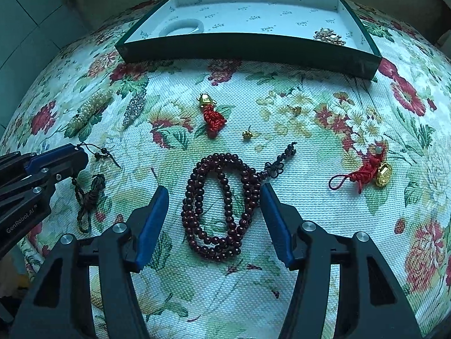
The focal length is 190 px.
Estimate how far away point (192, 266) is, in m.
0.11
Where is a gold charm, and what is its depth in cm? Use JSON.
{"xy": [204, 99], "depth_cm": 17.3}
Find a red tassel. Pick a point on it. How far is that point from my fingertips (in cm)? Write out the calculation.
Where the fingertips would meet: at (216, 194), depth: about 12.9 cm
Red tassel: at (214, 121), depth: about 15.6 cm
Ahead = object depth - fingertip depth = 15.6 - 12.9 = 2.7 cm
Right of the fingertips: about -0.1 cm
Down from the fingertips: about -5.2 cm
Distance = sqrt(ahead^2 + right^2 + down^2) = sqrt(2.7^2 + (-0.1)^2 + (-5.2)^2) = 5.9 cm
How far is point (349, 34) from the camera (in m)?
0.20
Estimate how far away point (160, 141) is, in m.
0.17
